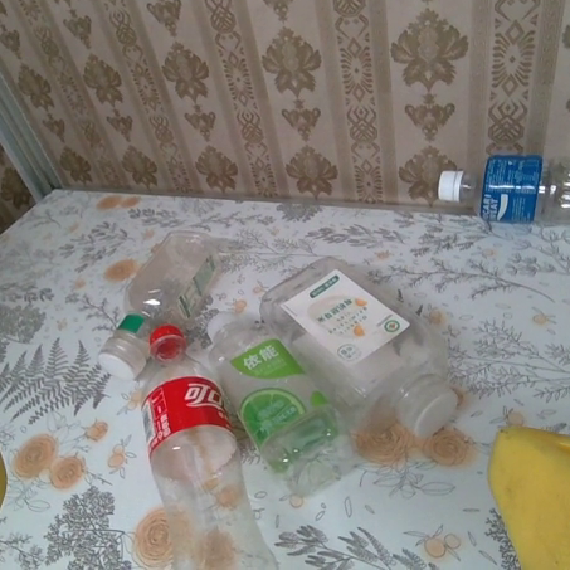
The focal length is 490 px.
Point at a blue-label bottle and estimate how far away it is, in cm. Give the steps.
Position in the image: (531, 190)
Edge pixels: (537, 221), (539, 156)
Apparent size = √((539 − 537)² + (221 − 156)²) = 65 px
Physical size ≈ 5.9 cm
Distance from the camera = focal length × physical size ÷ apparent size = 490 × 5.9 ÷ 65 = 44.5 cm
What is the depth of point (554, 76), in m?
0.42
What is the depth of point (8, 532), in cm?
37.1
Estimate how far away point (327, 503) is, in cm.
32.8
